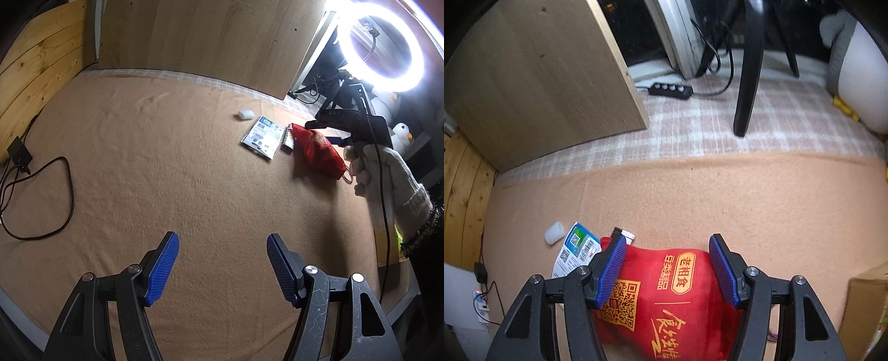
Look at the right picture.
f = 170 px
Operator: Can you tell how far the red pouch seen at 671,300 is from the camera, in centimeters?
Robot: 8.9 cm
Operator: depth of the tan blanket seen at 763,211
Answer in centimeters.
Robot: 13.6 cm
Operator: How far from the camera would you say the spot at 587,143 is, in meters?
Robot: 0.244 m
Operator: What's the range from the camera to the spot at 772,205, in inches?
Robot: 5.3 in
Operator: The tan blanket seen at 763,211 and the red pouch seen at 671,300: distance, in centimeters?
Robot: 10.7 cm
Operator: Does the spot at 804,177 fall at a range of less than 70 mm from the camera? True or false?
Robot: false
